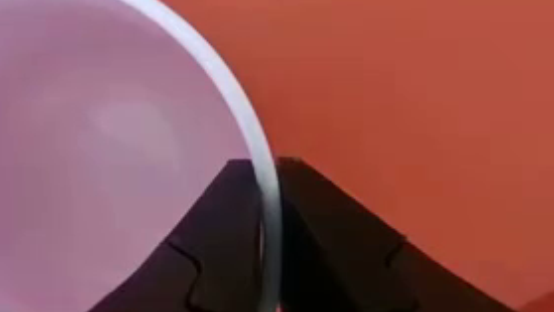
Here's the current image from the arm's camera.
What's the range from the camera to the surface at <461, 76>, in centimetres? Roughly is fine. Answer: 18 centimetres
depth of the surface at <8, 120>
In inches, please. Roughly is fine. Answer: 6 inches
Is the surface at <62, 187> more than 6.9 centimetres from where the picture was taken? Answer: yes
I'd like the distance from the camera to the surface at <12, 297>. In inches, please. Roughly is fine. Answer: 5 inches
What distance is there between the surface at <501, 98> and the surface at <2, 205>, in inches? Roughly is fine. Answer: 5 inches
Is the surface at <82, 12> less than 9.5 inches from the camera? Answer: yes
